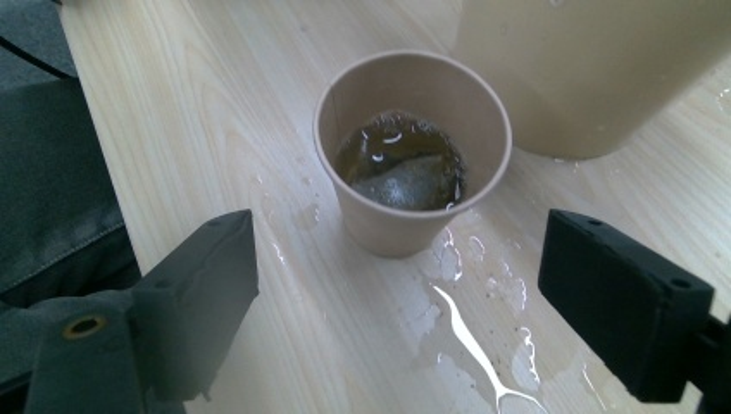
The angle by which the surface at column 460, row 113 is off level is 84°.
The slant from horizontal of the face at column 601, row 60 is 86°.
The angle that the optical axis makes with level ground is 66°.
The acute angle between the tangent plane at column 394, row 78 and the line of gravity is 7°.
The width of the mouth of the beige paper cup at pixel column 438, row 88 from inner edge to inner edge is 7.0 cm.
